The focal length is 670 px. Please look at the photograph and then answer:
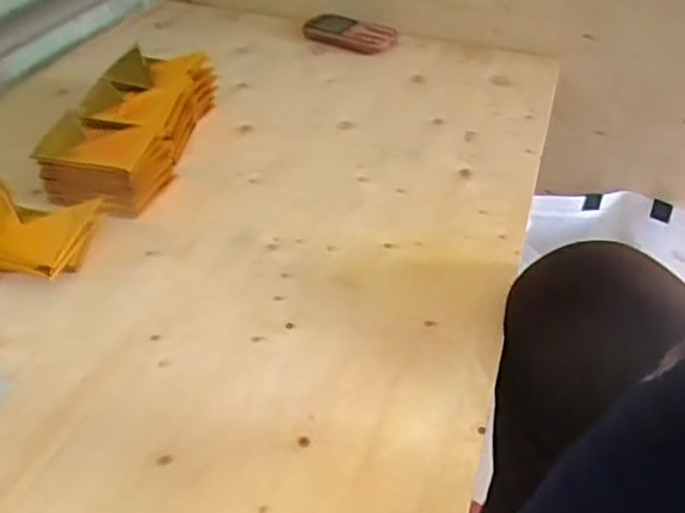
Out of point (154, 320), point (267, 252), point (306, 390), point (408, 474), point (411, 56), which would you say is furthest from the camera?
point (411, 56)

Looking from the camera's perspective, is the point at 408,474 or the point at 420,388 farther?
the point at 420,388

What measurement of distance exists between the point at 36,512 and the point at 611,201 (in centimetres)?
88.2

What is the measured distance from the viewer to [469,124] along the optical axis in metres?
0.79

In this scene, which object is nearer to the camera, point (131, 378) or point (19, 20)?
point (131, 378)

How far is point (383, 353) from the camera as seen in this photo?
0.51 meters

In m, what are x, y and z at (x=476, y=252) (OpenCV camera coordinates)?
(0.122, -0.004, 0.603)

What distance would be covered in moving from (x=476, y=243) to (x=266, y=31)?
0.60m

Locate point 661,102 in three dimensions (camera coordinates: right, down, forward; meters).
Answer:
(0.471, -0.228, 0.967)

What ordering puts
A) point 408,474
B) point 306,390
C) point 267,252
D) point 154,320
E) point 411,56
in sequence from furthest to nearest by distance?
point 411,56
point 267,252
point 154,320
point 306,390
point 408,474

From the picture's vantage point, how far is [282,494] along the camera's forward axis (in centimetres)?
42.1

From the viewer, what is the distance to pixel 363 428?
461 millimetres

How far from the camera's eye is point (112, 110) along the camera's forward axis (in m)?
0.70

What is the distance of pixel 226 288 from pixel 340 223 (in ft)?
0.43

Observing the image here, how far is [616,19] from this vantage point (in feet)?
3.03

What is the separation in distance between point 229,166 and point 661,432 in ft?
1.66

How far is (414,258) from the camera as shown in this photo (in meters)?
0.60

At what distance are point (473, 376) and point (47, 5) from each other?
33.43 inches

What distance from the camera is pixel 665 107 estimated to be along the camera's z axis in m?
0.97

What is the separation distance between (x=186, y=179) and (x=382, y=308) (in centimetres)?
27.1

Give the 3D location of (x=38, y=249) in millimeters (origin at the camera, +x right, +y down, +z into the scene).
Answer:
(-257, -5, 580)

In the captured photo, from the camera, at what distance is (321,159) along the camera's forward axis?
28.54 inches

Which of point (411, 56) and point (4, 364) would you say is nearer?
point (4, 364)
